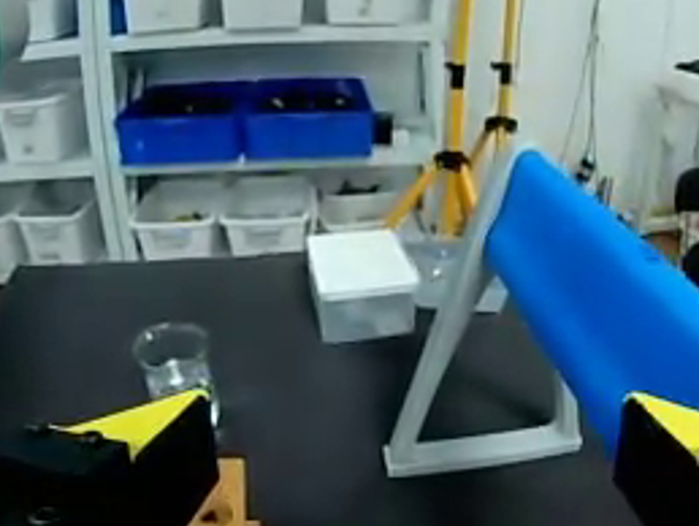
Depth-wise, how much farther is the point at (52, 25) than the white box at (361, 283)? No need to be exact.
1.03 meters
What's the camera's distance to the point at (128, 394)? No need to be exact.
0.53 meters
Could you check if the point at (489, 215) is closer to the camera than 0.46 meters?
Yes
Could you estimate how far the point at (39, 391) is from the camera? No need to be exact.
0.52 meters
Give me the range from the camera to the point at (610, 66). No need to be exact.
2.37 meters
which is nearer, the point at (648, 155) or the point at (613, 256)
The point at (613, 256)
